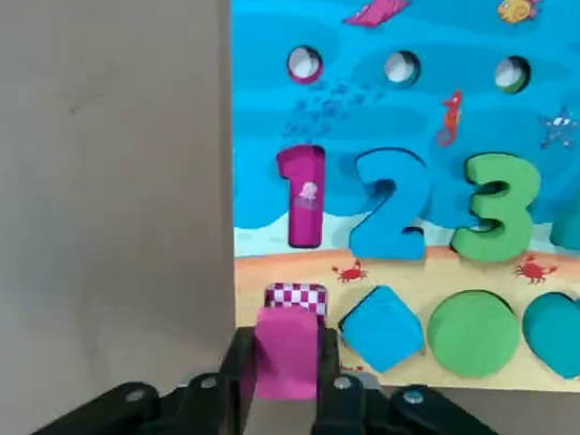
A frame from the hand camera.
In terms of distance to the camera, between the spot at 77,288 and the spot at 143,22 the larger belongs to the spot at 77,288.
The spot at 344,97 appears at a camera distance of 143 millimeters.
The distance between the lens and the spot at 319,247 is 158 millimeters.
